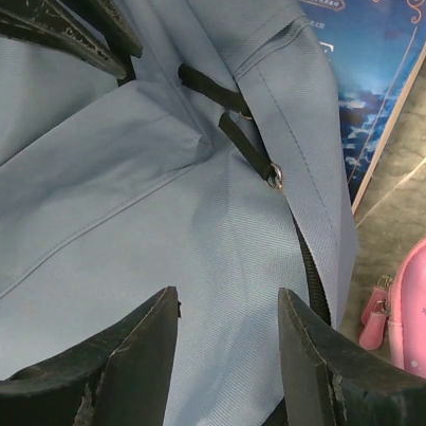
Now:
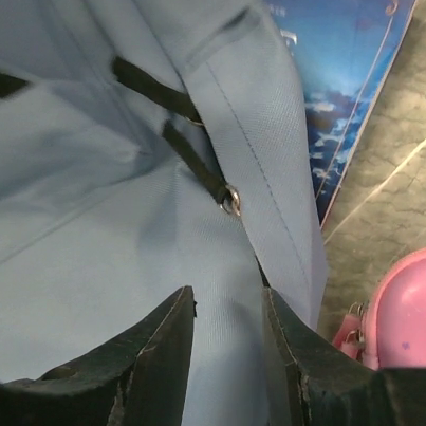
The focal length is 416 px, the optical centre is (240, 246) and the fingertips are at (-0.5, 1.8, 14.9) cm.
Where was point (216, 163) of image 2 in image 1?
[263, 147]
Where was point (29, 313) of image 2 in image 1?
[103, 275]
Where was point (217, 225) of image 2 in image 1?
[262, 198]
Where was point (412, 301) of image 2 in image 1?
out of view
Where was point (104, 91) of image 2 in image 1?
[173, 92]
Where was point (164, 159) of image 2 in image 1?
[220, 148]
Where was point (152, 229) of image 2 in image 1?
[208, 205]
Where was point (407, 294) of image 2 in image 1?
out of view
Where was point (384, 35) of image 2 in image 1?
[409, 41]
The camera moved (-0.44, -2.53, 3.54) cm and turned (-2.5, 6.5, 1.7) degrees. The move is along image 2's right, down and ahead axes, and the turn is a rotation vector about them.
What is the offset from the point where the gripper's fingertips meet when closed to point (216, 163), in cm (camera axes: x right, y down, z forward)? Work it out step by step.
Match in image 1: (263, 147)
Lens distortion: small
With the camera's turn undone = (263, 147) rotated by (2.5, -6.5, -1.7) degrees = (212, 128)
Disparity in y = 128 - 163 = -35 px
Pixels from centre = 128 - 246 = -118 px
Depth = (focal length * move down - pixels from centre * move ahead) / disparity = (416 * (-2.53) - (-118) * 3.54) / (-35) = (-1052.48 - (-417.72)) / (-35) = -634.76 / (-35) = 18.1 cm
Right of the camera = (x - centre x) * depth / focal length = (216 - 240) * 18.1 / 416 = -1.0 cm
Down from the camera = (y - centre y) * depth / focal length = (163 - 246) * 18.1 / 416 = -3.6 cm
Offset = (right, down, depth) - fingertips = (-1.0, -3.6, 18.1) - (-0.5, 1.8, 14.9) = (-0.5, -5.4, 3.2) cm
Between the fingers? no
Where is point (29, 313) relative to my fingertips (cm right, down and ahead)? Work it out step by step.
Match in image 1: (103, 275)
Lens distortion: small
With the camera's turn undone = (103, 275) rotated by (2.5, -6.5, -1.7) degrees = (50, 263)
Disparity in y = 263 - 313 = -50 px
Pixels from centre = 263 - 246 = 17 px
Depth = (focal length * move down - pixels from centre * move ahead) / disparity = (416 * (-2.53) - 17 * 3.54) / (-50) = (-1052.48 - 60.18) / (-50) = -1112.66 / (-50) = 22.3 cm
Right of the camera = (x - centre x) * depth / focal length = (29 - 240) * 22.3 / 416 = -11.3 cm
Down from the camera = (y - centre y) * depth / focal length = (313 - 246) * 22.3 / 416 = 3.6 cm
Offset = (right, down, depth) - fingertips = (-11.3, 3.6, 22.3) - (-0.5, 1.8, 14.9) = (-10.8, 1.8, 7.4) cm
Between the fingers? no
